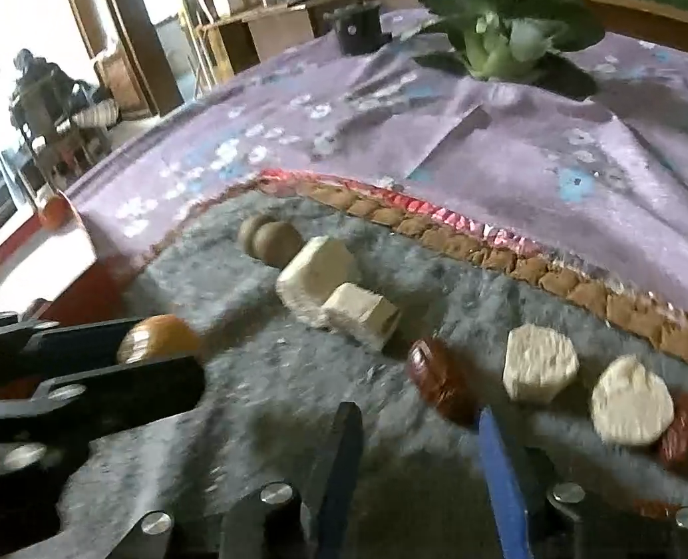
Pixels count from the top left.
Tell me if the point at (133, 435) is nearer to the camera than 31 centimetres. yes
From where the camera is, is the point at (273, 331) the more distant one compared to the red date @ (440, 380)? yes
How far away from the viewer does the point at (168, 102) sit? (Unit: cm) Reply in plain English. Looking through the camera, the point at (168, 102) is about 338.4 centimetres away.
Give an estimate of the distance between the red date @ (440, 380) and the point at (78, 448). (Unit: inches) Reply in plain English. Between the red date @ (440, 380) and the point at (78, 448), the distance is 4.2 inches.
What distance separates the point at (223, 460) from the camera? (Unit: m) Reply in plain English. Measured from the camera, the point at (223, 460) is 0.137 metres away.
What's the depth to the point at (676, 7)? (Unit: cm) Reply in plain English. In this image, the depth of the point at (676, 7) is roughly 62.2 centimetres.
